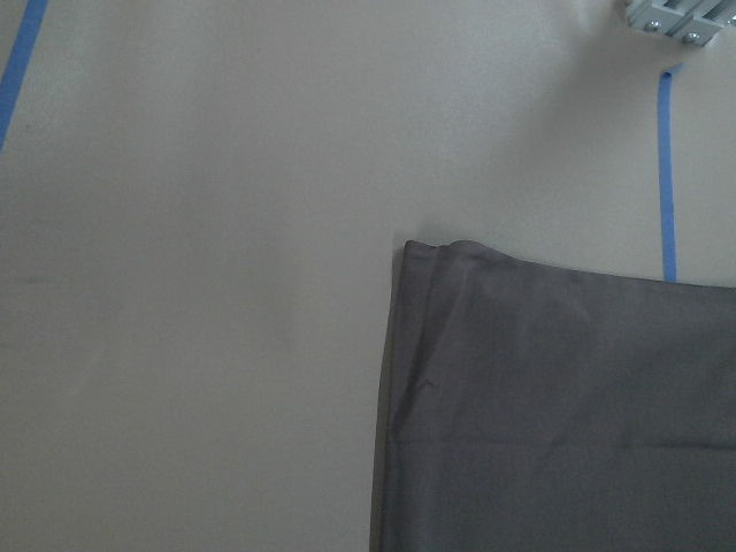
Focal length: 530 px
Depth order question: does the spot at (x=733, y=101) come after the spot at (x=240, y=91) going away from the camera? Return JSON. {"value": true}
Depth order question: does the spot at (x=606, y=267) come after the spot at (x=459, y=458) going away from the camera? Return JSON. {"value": true}
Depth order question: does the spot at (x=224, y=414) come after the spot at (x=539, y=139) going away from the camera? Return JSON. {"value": false}
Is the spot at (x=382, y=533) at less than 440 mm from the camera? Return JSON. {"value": true}
